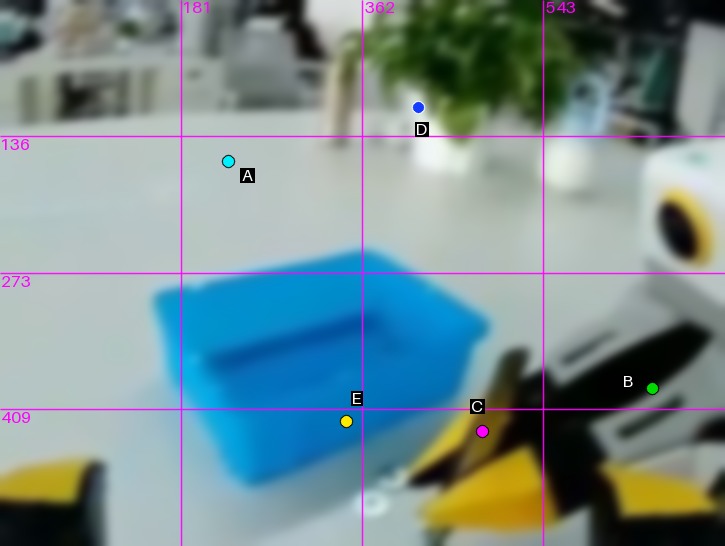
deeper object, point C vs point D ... Point D.
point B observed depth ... 15.5 cm.
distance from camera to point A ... 72.6 cm.
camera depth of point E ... 24.6 cm.
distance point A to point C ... 64.7 cm.
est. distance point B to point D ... 71.0 cm.
